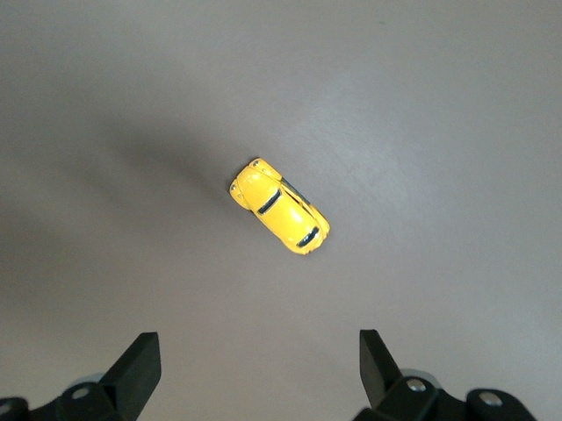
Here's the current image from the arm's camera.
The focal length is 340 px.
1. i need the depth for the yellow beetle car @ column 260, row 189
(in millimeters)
About 294 millimeters
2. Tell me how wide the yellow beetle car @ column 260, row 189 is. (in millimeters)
About 41 millimeters
